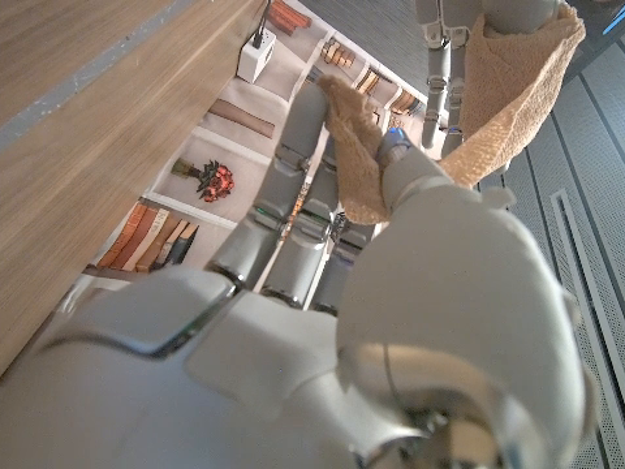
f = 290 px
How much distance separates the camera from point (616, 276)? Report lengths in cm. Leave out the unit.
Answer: 100.1
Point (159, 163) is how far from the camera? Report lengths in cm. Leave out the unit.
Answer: 58.8
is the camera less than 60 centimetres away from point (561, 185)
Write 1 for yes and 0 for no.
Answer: 0
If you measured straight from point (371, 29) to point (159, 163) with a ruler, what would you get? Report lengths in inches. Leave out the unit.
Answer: 67.0
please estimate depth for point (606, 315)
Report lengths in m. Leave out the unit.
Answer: 0.985
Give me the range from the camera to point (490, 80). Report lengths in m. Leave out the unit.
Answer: 0.170
